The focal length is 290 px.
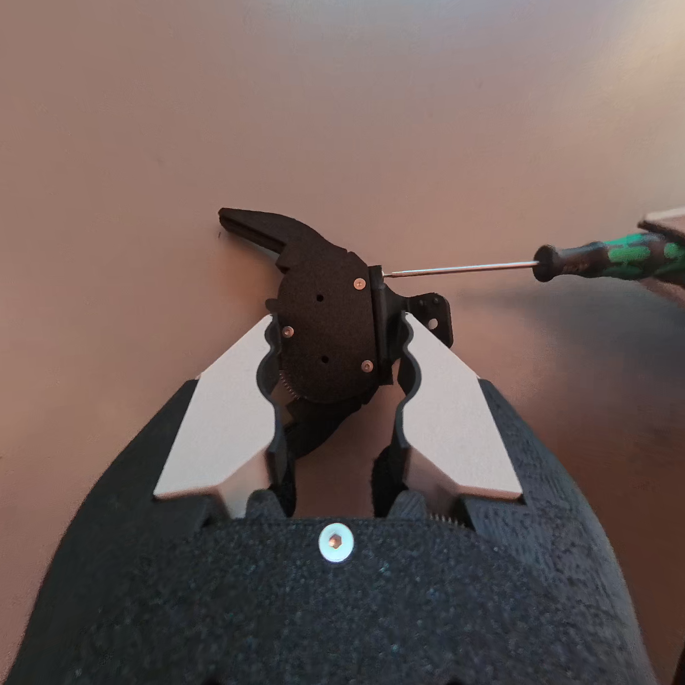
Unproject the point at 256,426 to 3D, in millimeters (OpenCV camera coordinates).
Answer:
(-23, 22, 76)

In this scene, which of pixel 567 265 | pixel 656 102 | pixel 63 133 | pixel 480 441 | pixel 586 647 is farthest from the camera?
pixel 656 102

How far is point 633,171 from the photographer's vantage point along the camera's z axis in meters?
0.198

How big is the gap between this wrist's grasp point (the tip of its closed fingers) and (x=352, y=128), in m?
0.122

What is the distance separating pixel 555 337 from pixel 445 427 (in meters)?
0.154

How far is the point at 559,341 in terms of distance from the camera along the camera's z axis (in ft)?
0.598

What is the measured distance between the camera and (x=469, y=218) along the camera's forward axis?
0.183 meters

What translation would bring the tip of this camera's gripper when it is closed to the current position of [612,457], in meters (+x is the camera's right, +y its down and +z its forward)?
(0.168, 0.086, 0.026)

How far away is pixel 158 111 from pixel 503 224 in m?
0.220

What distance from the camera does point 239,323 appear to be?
163 millimetres

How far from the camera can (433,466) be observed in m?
0.066

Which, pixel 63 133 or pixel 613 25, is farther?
pixel 613 25

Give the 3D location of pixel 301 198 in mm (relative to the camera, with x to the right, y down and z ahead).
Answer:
(-25, -87, 173)

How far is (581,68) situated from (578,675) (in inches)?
12.45

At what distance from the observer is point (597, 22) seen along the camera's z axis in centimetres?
20.5

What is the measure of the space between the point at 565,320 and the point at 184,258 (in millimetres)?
236

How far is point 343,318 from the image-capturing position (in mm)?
142

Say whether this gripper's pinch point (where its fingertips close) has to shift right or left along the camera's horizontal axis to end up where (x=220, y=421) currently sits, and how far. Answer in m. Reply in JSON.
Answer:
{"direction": "left", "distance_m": 0.033}

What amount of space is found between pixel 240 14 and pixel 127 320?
0.656 feet

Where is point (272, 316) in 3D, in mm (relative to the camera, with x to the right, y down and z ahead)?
(-31, -12, 127)

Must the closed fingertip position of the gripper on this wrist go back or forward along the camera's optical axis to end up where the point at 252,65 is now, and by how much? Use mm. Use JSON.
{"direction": "forward", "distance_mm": 24}

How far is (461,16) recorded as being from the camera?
7.64 inches

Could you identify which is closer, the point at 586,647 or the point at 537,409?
the point at 586,647

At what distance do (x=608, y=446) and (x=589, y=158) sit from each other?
0.624 ft

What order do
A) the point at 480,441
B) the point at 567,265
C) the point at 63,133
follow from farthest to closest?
the point at 63,133 → the point at 567,265 → the point at 480,441

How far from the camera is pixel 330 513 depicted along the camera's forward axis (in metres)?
0.159

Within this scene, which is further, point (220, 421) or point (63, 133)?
point (63, 133)
